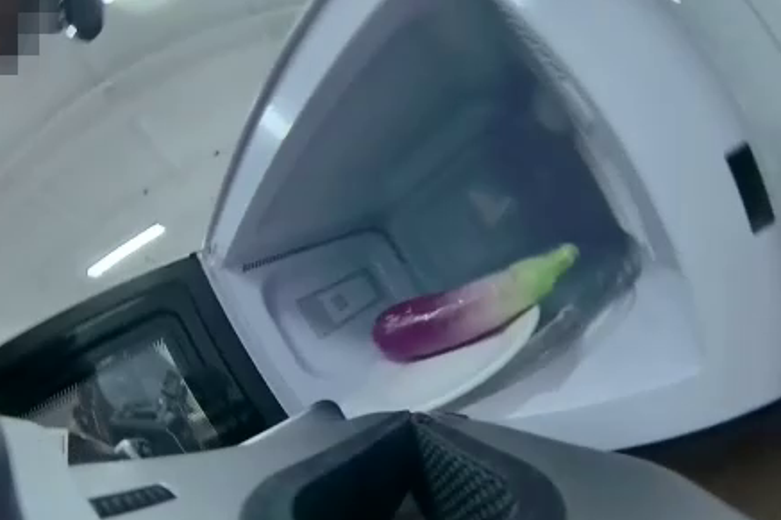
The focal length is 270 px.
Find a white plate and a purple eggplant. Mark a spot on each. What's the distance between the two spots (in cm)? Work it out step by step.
White plate: at (474, 363), depth ≈ 15.1 cm
Purple eggplant: at (428, 326), depth ≈ 17.8 cm
Offset in the image plane ≈ 3.1 cm
Depth offset = 17.8 - 15.1 = 2.7 cm
Distance = √(offset in the image plane² + depth offset²) = √(3.1² + 2.7²) = 4.1 cm
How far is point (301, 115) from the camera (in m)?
0.115
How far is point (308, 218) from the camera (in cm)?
24.4
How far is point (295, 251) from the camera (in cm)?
28.6
